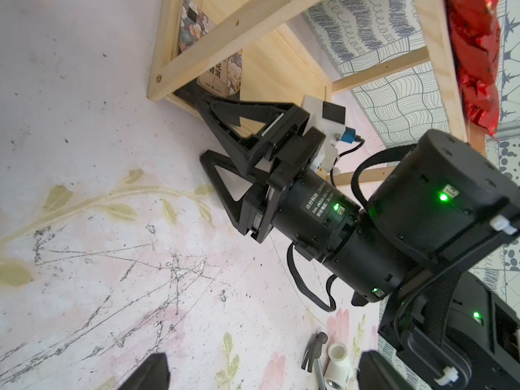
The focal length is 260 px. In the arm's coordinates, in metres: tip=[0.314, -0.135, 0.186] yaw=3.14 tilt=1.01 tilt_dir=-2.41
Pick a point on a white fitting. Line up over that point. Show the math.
White fitting: at (336, 362)
Going straight down, the gripper lands at: (98, 308)
Error right in the picture ≈ 0.370 m
Error up in the picture ≈ -0.134 m
Picture right, in the arm's axes = (cos(yaw), sin(yaw)) = (cos(3.14), sin(3.14)) = (-1.000, 0.002)
Picture up, in the arm's axes = (-sin(yaw), cos(yaw)) = (-0.002, -1.000)
Move = error right · picture right + error up · picture up = 0.370 · (-1.000, 0.002) + (-0.134) · (-0.002, -1.000) = (-0.370, 0.135) m
Goal = tip + move = (0.314, -0.135) + (-0.370, 0.135) = (-0.056, 0.000) m
Length of the move = √((-0.370)² + 0.135²) = 0.394 m
Lined up before moving (within 0.02 m)? 0.394 ≥ 0.02, so no
